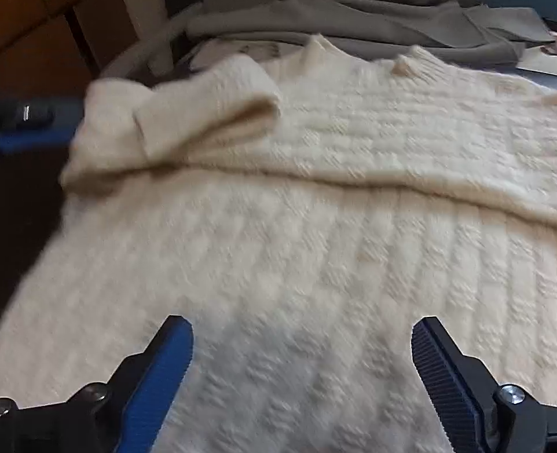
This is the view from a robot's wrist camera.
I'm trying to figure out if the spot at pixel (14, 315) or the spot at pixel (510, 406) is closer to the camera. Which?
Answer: spot at pixel (510, 406)
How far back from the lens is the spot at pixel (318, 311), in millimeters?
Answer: 160
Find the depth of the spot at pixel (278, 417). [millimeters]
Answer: 131
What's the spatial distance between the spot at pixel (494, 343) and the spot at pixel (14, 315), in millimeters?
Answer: 301
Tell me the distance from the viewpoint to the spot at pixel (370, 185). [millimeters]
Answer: 198
